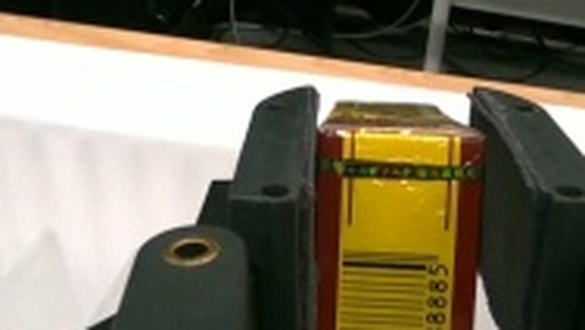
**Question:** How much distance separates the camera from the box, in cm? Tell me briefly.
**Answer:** Its depth is about 9.1 cm.

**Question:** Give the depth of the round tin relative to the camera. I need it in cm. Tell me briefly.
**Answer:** The camera can't see the round tin from here.

